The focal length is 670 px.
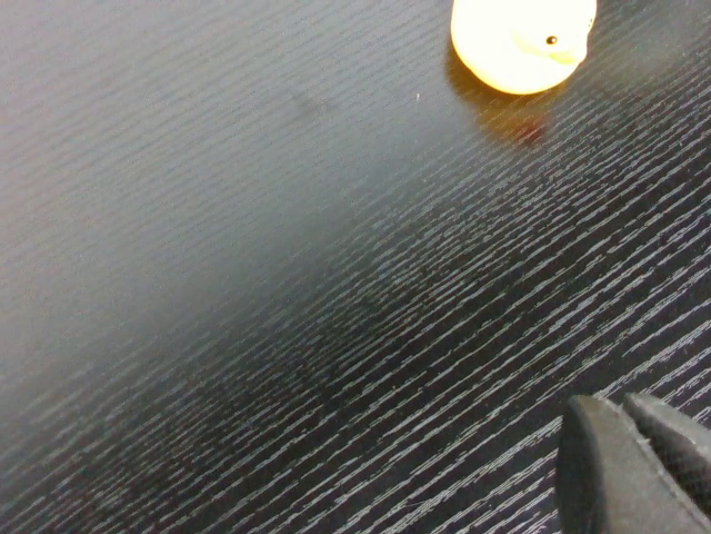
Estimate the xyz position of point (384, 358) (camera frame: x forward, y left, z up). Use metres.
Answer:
(0.219, -0.009, -0.028)

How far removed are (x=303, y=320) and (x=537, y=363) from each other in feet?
0.252

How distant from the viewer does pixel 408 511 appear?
0.671 feet

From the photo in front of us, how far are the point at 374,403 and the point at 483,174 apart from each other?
8.9cm

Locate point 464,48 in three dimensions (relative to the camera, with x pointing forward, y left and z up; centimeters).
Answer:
(24.2, -3.8, 8.0)

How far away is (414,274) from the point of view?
0.228 metres

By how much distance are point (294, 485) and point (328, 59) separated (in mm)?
202

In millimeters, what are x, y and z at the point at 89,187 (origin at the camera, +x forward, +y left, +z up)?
(242, 95, 31)

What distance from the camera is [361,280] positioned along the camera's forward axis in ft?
0.748

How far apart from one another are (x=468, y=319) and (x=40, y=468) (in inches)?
5.61

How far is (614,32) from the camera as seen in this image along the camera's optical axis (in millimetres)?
257

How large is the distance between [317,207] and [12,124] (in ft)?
0.388

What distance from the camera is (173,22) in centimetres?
26.4

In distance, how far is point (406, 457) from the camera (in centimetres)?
20.9

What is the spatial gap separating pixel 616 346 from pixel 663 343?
0.015 meters

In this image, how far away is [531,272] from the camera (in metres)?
0.228

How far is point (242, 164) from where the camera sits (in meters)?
0.243

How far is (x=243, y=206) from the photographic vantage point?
237 mm
